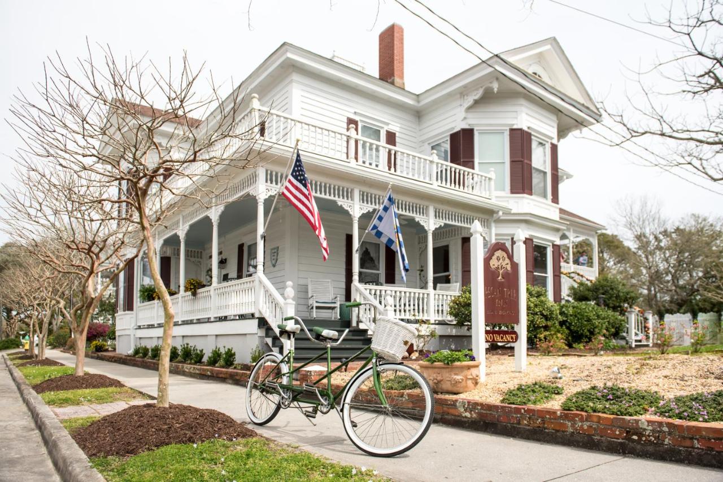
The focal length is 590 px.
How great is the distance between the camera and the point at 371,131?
59.9 ft

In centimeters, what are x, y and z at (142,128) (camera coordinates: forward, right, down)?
(679, -253, -130)

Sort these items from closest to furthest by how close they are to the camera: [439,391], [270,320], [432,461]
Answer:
[432,461] → [439,391] → [270,320]

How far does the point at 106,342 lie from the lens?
2942 cm

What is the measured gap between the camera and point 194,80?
6707 mm

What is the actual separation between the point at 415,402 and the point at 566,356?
7383 millimetres

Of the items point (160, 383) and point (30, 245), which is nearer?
point (160, 383)

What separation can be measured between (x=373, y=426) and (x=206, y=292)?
33.2 ft

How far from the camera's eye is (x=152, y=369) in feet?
54.6

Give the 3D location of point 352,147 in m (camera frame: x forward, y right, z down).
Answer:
(14.11, -0.22, -2.25)

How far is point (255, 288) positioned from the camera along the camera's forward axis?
1216 cm

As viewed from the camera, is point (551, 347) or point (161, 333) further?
point (161, 333)

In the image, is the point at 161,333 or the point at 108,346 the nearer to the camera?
the point at 161,333

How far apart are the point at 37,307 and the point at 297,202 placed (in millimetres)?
13974

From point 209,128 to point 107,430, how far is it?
1509 centimetres

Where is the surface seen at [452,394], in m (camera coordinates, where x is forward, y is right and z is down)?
(7.13, 1.10, 1.87)

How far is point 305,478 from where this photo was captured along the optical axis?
4148 mm

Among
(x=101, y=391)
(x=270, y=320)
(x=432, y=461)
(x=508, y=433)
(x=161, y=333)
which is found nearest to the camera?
(x=432, y=461)

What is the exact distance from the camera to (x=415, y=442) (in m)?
4.85

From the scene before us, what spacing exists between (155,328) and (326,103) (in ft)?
29.2

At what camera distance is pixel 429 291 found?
1470cm

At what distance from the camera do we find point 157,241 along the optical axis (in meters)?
19.2

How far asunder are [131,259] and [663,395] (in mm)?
9333
